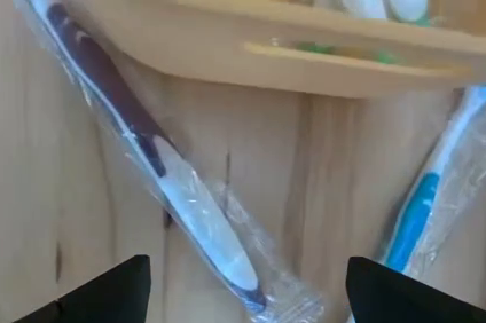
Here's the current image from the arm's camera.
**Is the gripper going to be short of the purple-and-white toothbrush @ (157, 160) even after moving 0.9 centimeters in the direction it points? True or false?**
True.

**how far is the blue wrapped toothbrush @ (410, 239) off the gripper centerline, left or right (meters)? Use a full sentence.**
In the left-right direction, the blue wrapped toothbrush @ (410, 239) is displaced from the claw by 0.064 meters to the right.

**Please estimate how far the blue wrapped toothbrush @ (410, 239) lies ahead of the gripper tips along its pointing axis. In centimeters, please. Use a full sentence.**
Looking down the gripper's axis, the fingertips are behind the blue wrapped toothbrush @ (410, 239) by 3.1 centimeters.

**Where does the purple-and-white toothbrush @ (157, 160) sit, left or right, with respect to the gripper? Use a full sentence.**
To center on the purple-and-white toothbrush @ (157, 160), the arm must translate left.

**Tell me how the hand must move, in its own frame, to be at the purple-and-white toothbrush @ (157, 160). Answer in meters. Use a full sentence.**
In the end effector's own frame, reaching the purple-and-white toothbrush @ (157, 160) takes a move of 0.029 meters to the left, 0.028 meters up and 0.023 meters forward.

